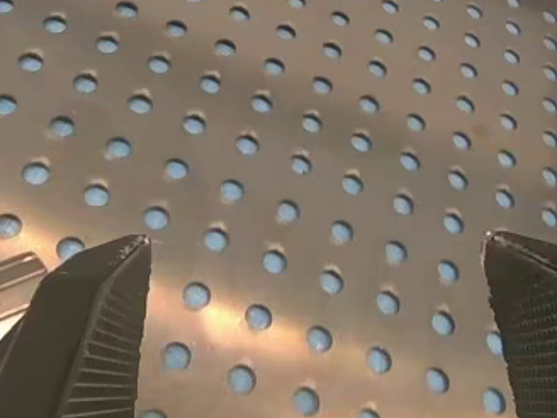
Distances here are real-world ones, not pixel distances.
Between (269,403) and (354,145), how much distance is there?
8.0cm

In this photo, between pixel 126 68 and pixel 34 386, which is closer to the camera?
pixel 34 386

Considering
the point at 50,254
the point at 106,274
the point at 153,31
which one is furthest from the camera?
the point at 153,31

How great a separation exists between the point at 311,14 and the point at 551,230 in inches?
3.84

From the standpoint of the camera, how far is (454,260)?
0.610 ft

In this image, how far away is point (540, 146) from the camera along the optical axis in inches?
8.61

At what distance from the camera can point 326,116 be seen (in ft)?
0.639

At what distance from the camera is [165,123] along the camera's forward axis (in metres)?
0.177

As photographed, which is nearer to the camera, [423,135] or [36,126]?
[36,126]

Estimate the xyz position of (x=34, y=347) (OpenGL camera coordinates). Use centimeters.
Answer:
(-2.6, -1.4, -7.0)

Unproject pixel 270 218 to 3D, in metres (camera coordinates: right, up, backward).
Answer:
(-0.002, -0.002, -0.173)

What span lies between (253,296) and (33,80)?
79 mm

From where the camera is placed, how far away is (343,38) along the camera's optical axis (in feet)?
0.695

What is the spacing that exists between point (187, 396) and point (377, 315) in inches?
2.06

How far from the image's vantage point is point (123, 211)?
0.162 m

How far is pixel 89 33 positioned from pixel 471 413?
0.139m

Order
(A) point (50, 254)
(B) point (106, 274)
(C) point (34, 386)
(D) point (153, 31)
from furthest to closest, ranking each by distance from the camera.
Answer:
(D) point (153, 31), (A) point (50, 254), (B) point (106, 274), (C) point (34, 386)

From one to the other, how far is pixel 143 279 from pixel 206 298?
0.052m

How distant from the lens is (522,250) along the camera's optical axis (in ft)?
0.315

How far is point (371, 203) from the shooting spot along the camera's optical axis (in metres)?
0.186

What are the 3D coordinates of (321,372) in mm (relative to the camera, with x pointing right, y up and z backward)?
(10, -38, -159)

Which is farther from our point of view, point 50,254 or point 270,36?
point 270,36

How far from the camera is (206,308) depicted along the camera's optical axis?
0.157 meters
